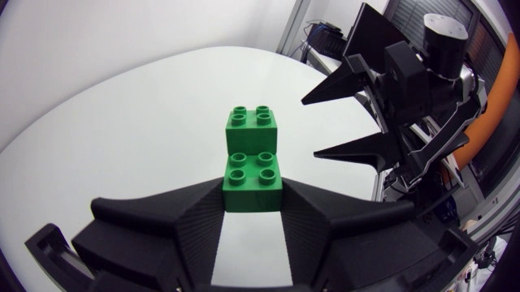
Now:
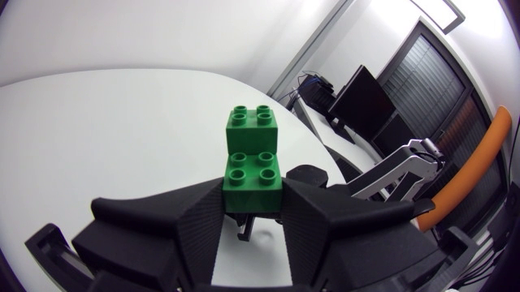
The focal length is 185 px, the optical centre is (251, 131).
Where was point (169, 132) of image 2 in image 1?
[185, 115]
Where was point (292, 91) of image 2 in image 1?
[301, 43]
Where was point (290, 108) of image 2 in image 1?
[305, 61]
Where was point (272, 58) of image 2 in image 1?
[272, 16]
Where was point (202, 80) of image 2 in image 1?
[207, 56]
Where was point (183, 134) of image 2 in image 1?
[199, 113]
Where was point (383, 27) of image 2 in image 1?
out of view
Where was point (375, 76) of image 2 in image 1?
[381, 12]
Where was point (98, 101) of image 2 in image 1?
[109, 110]
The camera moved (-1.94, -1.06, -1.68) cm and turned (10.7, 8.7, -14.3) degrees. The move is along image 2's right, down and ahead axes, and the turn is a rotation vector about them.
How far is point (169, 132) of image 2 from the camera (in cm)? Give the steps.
Same point in image 1: (185, 115)
Lens distortion: too large to triangulate
Depth by eye ≈ 44.8 cm
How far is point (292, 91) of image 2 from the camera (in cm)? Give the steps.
Same point in image 1: (301, 43)
Lens distortion: too large to triangulate
Depth by eye ≈ 152.4 cm
